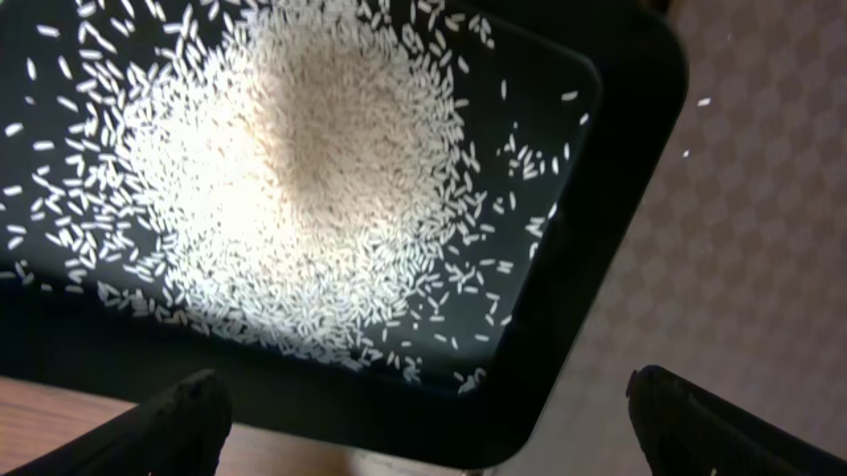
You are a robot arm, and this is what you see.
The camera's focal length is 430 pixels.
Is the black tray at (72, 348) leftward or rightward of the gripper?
left
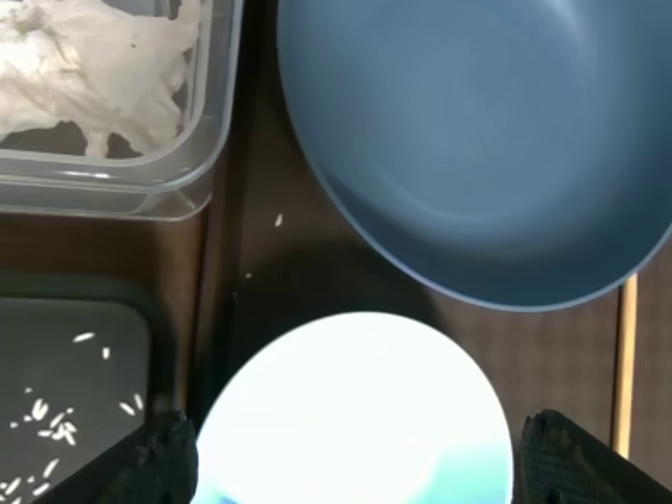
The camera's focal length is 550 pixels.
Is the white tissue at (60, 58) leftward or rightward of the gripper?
left
